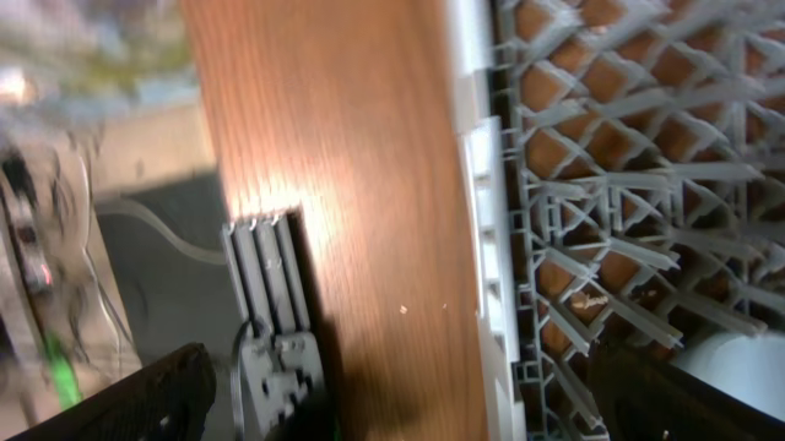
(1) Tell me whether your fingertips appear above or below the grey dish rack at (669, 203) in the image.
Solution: In the image, the fingertips are below the grey dish rack at (669, 203).
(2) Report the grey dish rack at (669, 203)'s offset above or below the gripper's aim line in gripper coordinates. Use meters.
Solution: The TCP, moving up or down in the gripper's frame to center on the grey dish rack at (669, 203), needs to go 0.058 meters down.
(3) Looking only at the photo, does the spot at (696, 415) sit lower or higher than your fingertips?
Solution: The spot at (696, 415) is lower in the photo.
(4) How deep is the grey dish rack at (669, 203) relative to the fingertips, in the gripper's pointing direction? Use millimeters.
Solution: Looks like 229 millimeters.
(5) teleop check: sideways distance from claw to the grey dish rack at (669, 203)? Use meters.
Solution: For the grey dish rack at (669, 203): 0.226 meters to the right.
